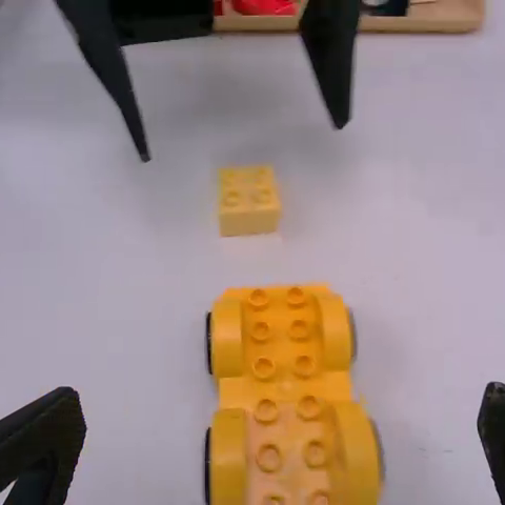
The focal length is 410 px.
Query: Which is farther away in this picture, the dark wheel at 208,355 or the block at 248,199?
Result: block
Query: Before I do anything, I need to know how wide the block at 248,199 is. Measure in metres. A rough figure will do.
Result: 0.03
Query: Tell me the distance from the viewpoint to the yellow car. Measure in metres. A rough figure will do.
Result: 0.15
